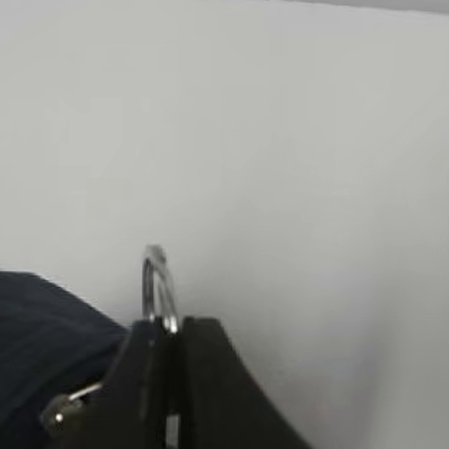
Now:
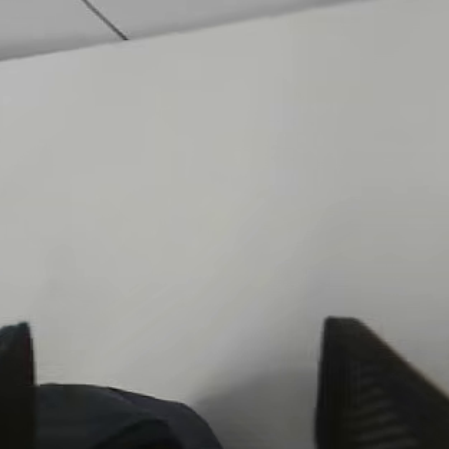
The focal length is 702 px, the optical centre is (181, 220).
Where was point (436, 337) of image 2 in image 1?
[314, 295]
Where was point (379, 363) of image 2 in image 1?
on the gripper
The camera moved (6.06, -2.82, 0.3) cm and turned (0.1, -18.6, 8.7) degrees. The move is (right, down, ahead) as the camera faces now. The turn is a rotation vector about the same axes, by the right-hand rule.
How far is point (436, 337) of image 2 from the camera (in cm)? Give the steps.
Match in image 1: (314, 295)
Lens distortion: small
Without the rotation = (314, 295) rotated by (-0.1, 18.6, -8.7) degrees = (586, 263)
Disparity in x = 586 − 436 = 150 px
Pixels from centre = 586 − 181 = 405 px
Depth = (focal length × move right − pixels from centre × move ahead) / disparity = (702 × 6.06 − 405 × 0.3) / 150 = (4254.12 − 121.5) / 150 = 4132.62 / 150 = 27.6 cm
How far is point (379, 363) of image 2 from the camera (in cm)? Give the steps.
Match in image 1: it moves with the camera, so can't triangulate
Depth by eye ≈ 9.8 cm
